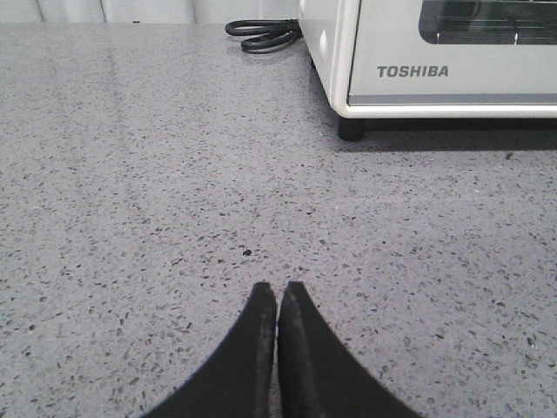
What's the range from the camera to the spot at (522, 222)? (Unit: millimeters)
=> Approx. 217mm
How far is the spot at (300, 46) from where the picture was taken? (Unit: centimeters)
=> Approx. 46.0cm
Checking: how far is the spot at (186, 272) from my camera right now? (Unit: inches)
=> Approx. 7.4in
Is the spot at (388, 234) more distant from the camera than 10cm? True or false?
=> True
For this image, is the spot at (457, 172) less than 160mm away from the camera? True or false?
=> False
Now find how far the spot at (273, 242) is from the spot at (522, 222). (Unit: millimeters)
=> Approx. 126mm
